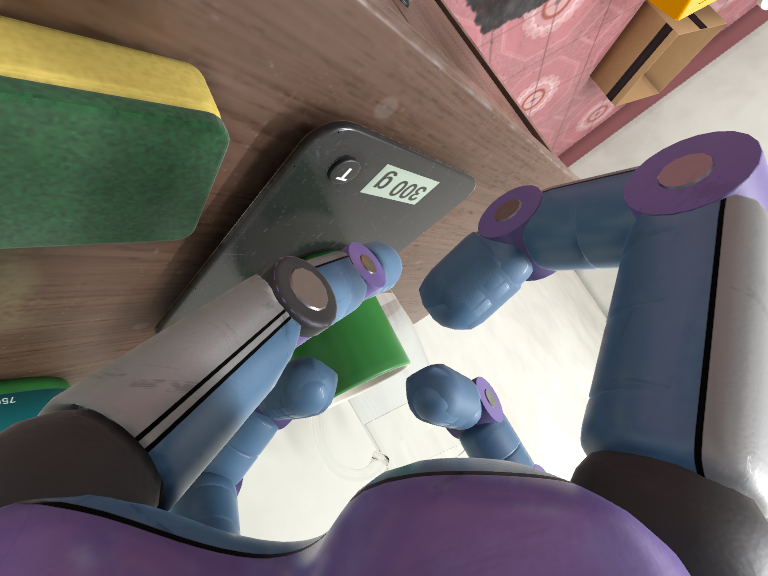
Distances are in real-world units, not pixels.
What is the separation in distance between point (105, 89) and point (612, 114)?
9.315 ft

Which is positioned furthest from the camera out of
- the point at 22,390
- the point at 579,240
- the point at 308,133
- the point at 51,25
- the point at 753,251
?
the point at 22,390

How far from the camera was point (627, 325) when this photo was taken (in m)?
0.06

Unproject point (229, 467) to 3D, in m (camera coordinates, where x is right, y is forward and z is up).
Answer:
(-0.059, 0.149, -0.068)

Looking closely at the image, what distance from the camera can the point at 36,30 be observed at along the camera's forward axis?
0.11m

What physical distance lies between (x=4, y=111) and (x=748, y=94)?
9.468ft

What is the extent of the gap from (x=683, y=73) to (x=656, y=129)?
0.973ft

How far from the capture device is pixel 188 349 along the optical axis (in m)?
0.07

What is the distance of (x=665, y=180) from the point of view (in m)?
0.07

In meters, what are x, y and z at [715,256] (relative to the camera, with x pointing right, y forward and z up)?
(0.051, 0.061, 0.005)

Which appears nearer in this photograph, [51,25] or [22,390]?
[51,25]

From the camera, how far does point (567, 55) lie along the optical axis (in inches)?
63.69

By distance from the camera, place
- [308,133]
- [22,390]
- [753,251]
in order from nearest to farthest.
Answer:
[753,251]
[308,133]
[22,390]

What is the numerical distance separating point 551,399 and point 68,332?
1201mm

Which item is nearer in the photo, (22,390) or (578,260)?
(578,260)

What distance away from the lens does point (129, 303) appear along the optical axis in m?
0.26

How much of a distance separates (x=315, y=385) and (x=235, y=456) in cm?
4.6

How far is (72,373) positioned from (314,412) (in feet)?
0.92

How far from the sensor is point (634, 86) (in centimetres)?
185.6

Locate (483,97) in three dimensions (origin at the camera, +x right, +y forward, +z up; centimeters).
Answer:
(6.1, 24.0, 11.7)

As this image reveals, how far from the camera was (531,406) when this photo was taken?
41.62 inches

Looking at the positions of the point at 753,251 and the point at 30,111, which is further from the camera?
the point at 30,111

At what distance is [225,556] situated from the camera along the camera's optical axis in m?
0.05
